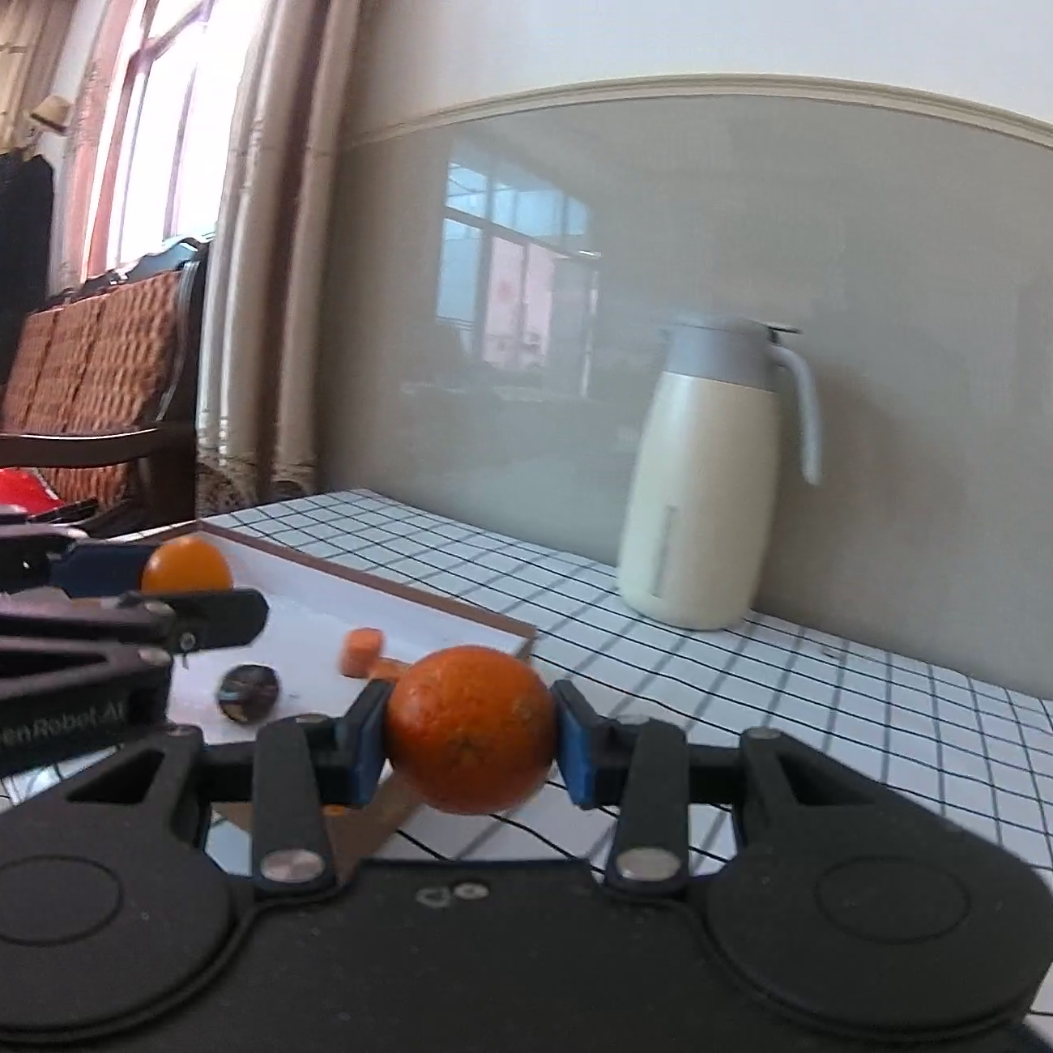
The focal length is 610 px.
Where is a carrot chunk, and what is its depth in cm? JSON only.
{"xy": [362, 650], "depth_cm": 38.4}
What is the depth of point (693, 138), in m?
0.504
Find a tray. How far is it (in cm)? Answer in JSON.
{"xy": [404, 604], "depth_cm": 42.9}
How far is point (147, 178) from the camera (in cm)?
145.3
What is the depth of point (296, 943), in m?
0.045
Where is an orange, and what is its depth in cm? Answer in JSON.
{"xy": [471, 726], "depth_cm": 11.7}
